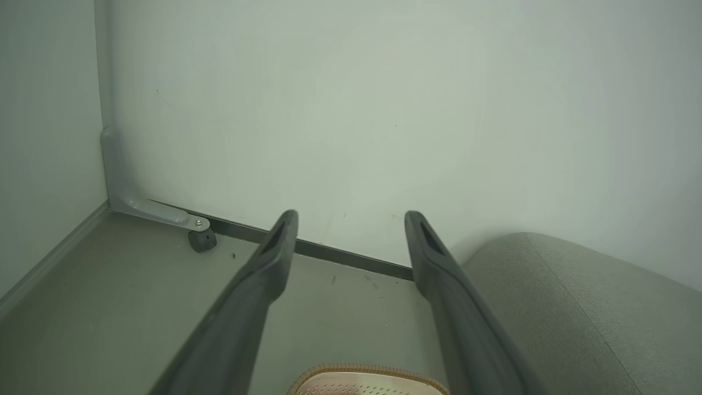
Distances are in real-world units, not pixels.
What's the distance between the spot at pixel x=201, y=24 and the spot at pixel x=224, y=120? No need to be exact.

18 centimetres.

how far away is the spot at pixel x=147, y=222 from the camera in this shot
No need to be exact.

68 centimetres.

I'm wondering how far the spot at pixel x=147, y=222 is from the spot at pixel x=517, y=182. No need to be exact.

96 centimetres.

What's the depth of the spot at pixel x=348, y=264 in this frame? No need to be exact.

84 centimetres.

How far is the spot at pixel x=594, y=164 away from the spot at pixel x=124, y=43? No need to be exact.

105 centimetres.

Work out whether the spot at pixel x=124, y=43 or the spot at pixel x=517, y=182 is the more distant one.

The spot at pixel x=517, y=182.

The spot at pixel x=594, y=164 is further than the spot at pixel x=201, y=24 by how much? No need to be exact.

18 centimetres.

